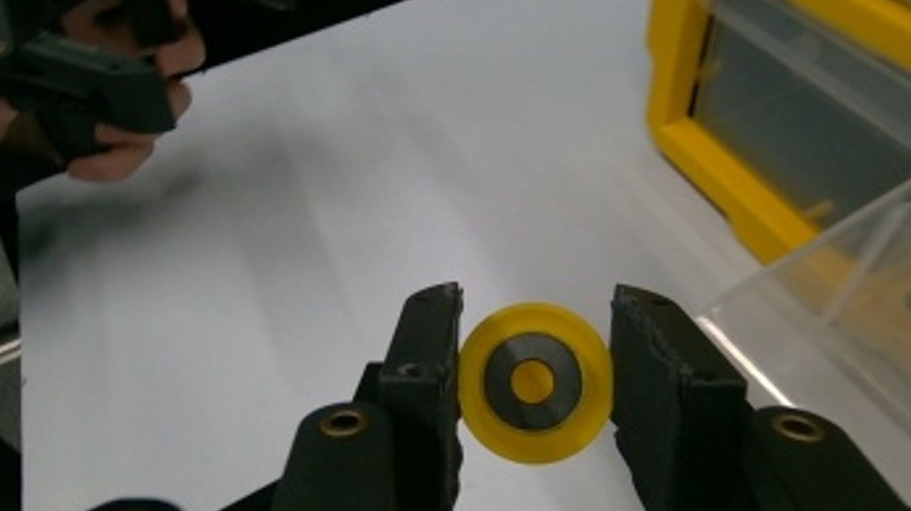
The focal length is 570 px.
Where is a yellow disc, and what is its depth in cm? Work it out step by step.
Position in the image: (546, 380)
Edge pixels: (535, 304), (535, 462)
Size in pixels = 462 - 304 = 158 px
True size ≈ 2.4 cm
Distance = focal length × true size / size in pixels = 570 × 2.4 / 158 = 8.7 cm
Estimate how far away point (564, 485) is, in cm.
22.1
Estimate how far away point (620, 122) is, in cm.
33.3
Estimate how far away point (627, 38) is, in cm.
37.7
